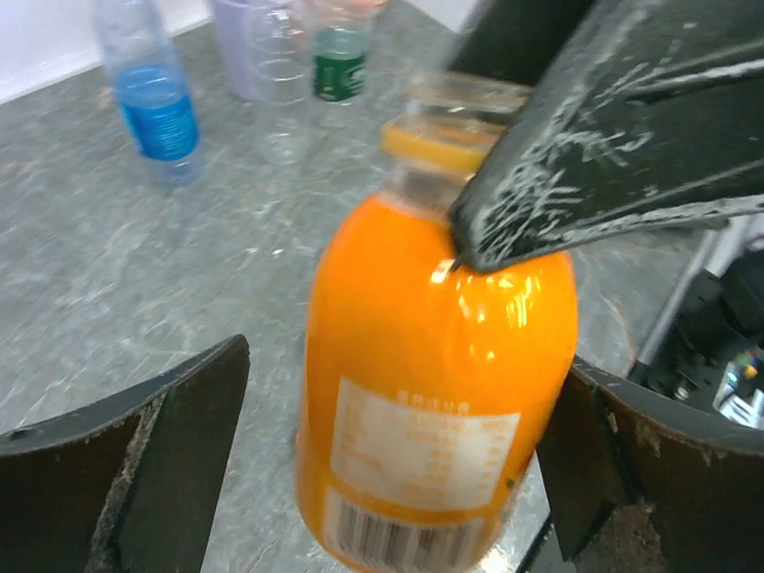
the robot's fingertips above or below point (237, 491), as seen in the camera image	above
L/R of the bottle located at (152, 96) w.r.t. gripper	left
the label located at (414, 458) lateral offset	7 mm to the right
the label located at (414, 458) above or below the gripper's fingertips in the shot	below
